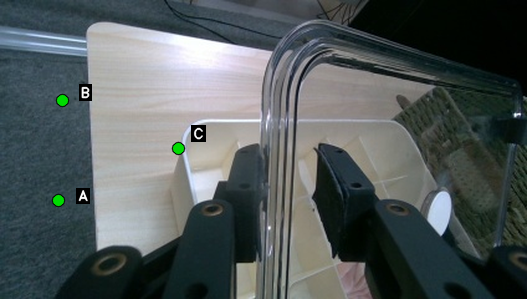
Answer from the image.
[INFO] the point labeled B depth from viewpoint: 33.4 in
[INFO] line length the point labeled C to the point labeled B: 32.2 in
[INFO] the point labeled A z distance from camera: 28.6 in
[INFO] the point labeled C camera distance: 10.5 in
